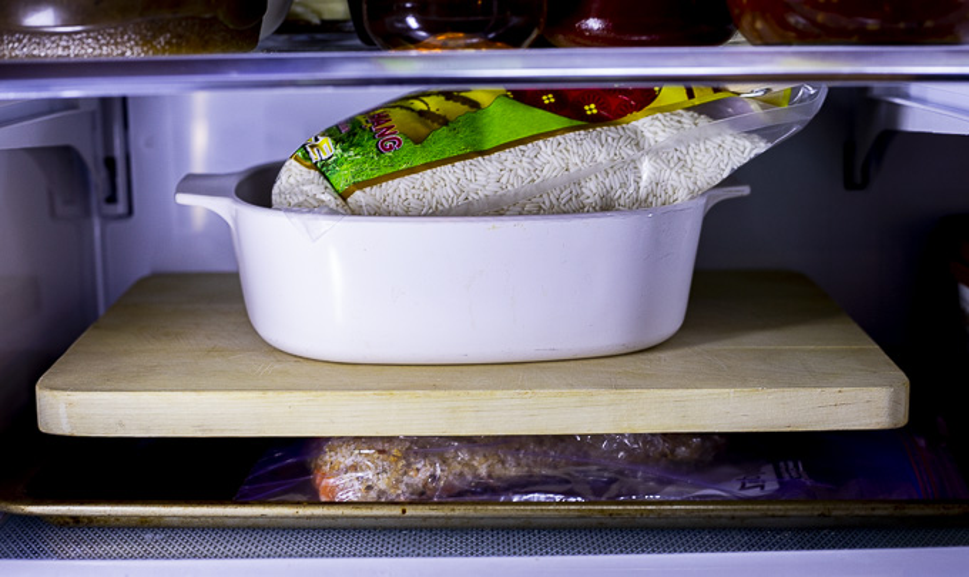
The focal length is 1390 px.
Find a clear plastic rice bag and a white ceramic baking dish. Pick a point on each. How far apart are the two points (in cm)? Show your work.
Clear plastic rice bag: at (537, 150), depth: about 73.9 cm
White ceramic baking dish: at (453, 278), depth: about 71.9 cm
Gap in the image plane: about 8.1 cm
Depth gap = 73.9 - 71.9 = 2.0 cm
Straight-line distance = sqrt(gap in the image plane^2 + depth gap^2) = sqrt(8.1^2 + 2.0^2) = 8.3 cm
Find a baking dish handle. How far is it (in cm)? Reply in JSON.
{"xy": [211, 193], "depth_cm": 78.2}
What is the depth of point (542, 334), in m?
0.74
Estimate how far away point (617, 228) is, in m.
0.72
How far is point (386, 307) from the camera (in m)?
0.73
